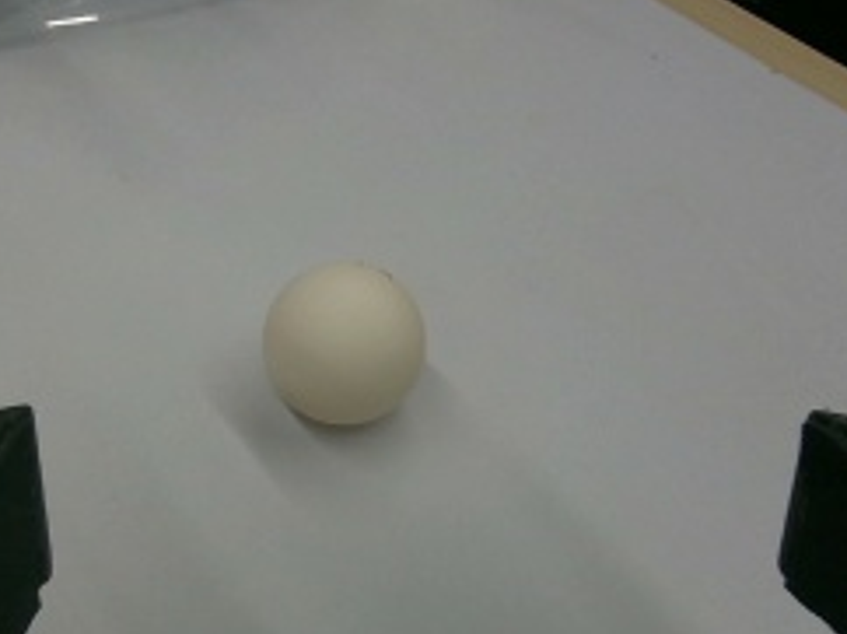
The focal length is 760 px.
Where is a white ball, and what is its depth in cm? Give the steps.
Pixel: (344, 341)
Edge pixels: (344, 264), (344, 429)
Size in pixels = 429 − 264 = 165 px
Physical size ≈ 3.9 cm
Distance from the camera = focal length × physical size / size in pixels = 760 × 3.9 / 165 = 18.0 cm
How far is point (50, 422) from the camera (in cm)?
18.4
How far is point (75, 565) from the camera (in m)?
0.163
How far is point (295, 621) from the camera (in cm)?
16.3
